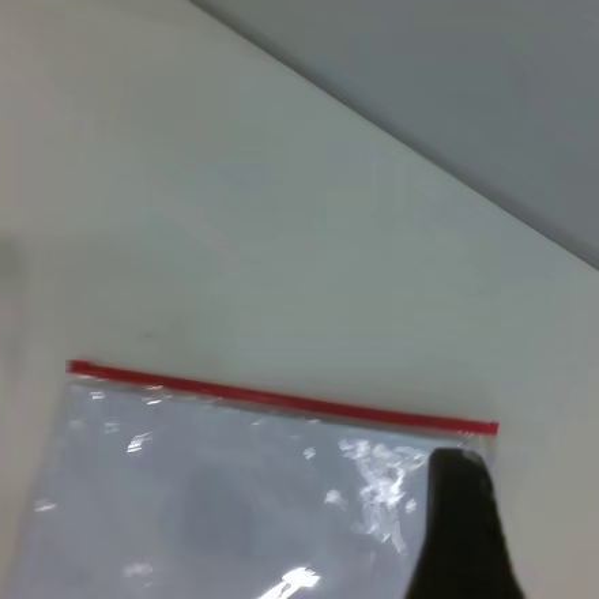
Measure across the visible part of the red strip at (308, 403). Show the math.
Actual size ~ 32.5 cm
Opposite edges: (67, 367), (496, 431)
Size in pixels = sqrt((496 - 67)**2 + (431 - 367)**2) = 434 px
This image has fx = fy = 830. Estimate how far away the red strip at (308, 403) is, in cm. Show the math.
Depth = focal length * actual size / size in pixels = 830 * 32.5 / 434 = 62.2 cm
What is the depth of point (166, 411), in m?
0.617
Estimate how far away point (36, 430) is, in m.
0.622
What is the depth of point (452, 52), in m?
0.545
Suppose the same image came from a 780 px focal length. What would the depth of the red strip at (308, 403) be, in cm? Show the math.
Depth = focal length * actual size / size in pixels = 780 * 32.5 / 434 = 58.4 cm
